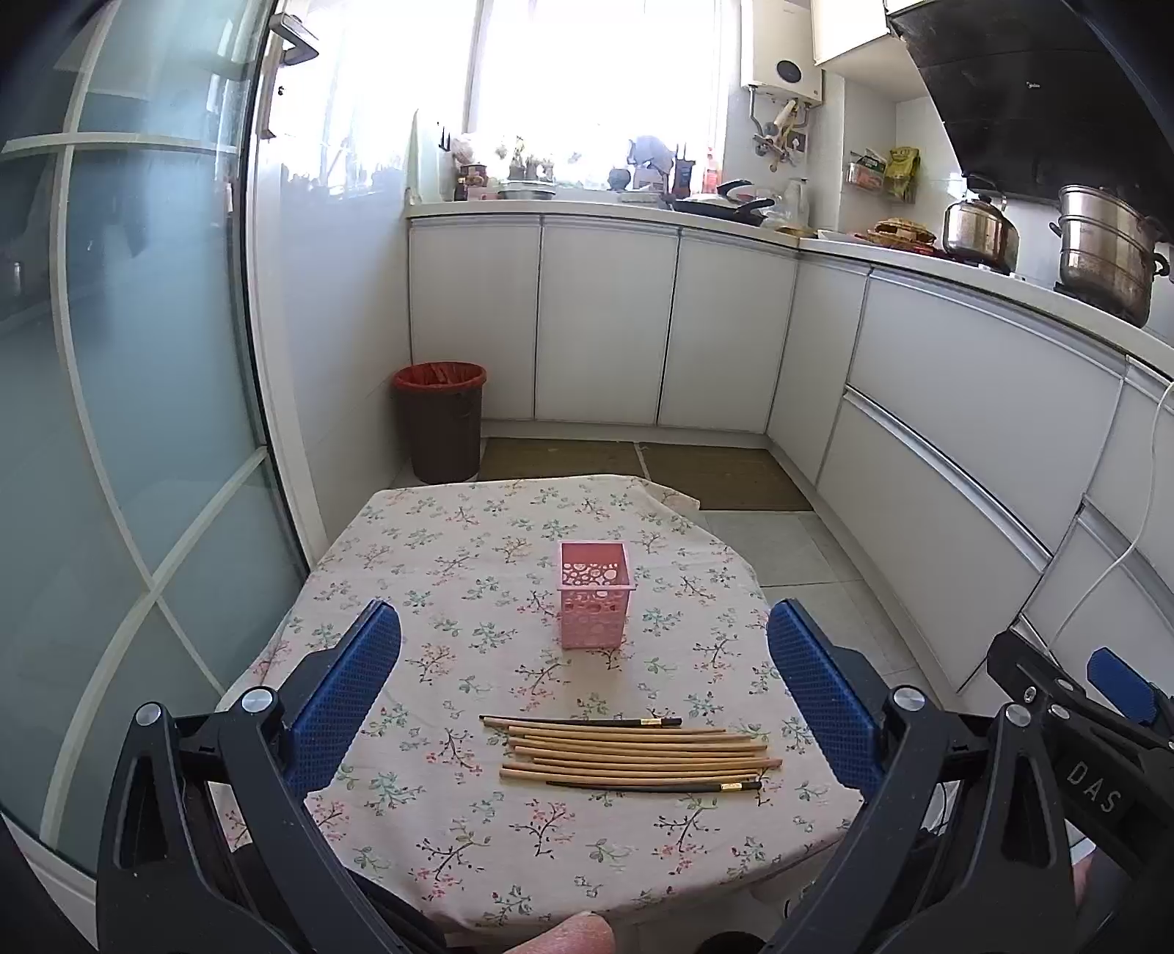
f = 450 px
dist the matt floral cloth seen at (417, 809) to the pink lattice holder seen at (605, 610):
27 cm.
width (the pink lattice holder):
7 cm.
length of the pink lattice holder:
12 cm.
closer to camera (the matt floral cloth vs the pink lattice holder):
The matt floral cloth.
